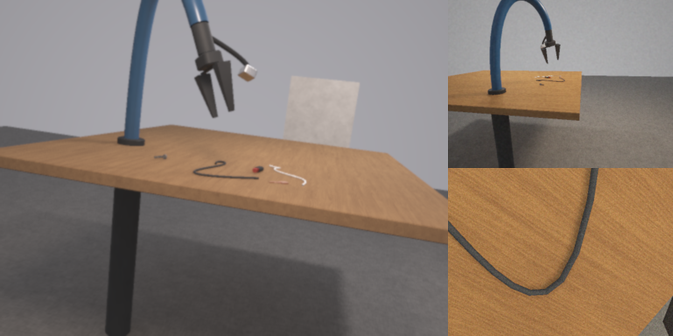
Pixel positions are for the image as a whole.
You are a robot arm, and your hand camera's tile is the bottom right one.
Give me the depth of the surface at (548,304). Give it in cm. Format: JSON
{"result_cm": 30.6}
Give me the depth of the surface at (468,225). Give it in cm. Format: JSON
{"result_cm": 24.9}
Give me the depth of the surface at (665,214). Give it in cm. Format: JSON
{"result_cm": 31.6}
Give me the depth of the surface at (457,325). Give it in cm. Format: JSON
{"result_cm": 27.8}
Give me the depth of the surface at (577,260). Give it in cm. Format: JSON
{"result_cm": 29.9}
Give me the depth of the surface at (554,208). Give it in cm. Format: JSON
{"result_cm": 27.1}
